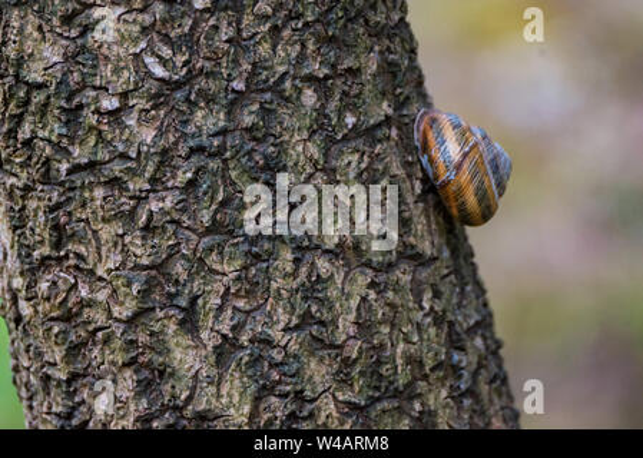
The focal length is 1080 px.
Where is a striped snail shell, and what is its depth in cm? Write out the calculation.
Position in the image: (461, 165)
Endpoints: (427, 109), (493, 215)
Apparent size = sqrt((493 - 427)^2 + (215 - 109)^2) = 125 px
True size: about 2.6 cm
Depth = focal length * true size / apparent size = 1080 * 2.6 / 125 = 22.5 cm
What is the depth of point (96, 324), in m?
0.204
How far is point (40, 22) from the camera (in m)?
0.197
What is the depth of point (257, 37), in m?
0.200
